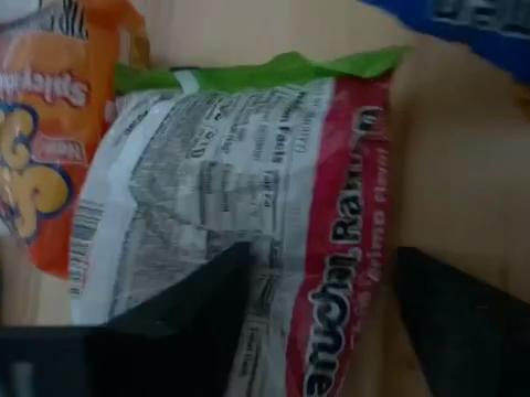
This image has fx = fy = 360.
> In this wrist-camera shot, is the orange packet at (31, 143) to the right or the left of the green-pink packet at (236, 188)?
left
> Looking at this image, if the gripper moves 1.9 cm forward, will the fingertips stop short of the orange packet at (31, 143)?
yes
